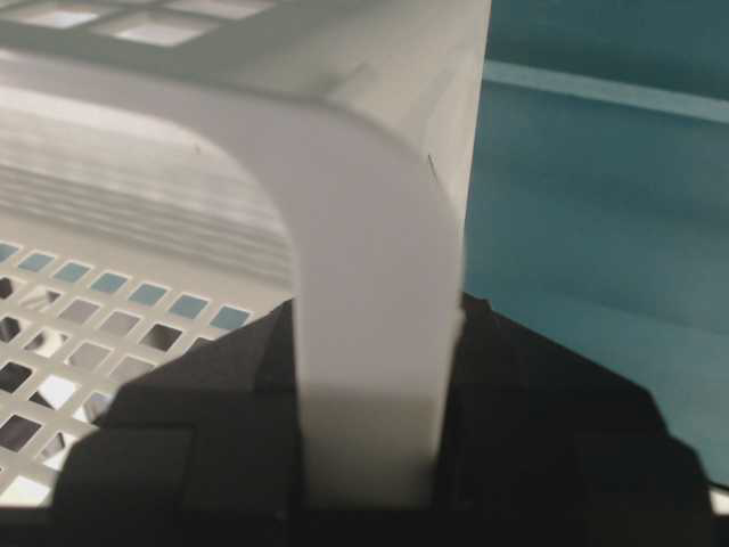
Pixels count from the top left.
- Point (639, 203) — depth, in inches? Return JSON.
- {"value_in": 18.8}
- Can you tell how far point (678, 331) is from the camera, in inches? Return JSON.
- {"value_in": 20.1}
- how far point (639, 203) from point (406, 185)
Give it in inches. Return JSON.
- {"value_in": 17.3}
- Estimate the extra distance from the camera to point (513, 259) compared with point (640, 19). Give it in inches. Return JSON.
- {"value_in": 4.5}
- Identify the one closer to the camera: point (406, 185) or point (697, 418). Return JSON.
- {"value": "point (406, 185)"}
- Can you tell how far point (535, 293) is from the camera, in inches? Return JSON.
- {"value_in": 21.3}
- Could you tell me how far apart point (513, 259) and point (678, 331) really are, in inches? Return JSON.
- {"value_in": 4.8}
